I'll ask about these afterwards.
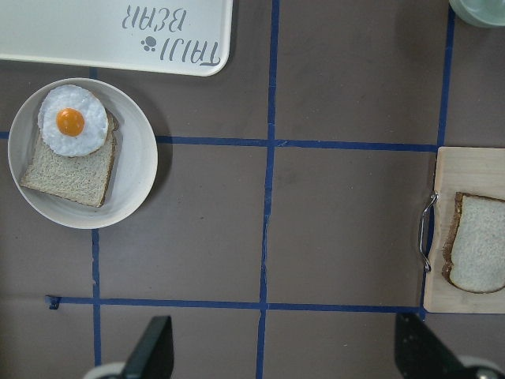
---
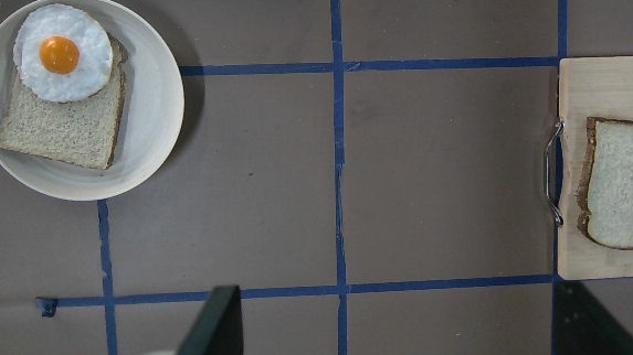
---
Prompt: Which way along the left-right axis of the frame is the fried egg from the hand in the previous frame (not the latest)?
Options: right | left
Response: left

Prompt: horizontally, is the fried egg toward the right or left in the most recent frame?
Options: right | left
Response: left

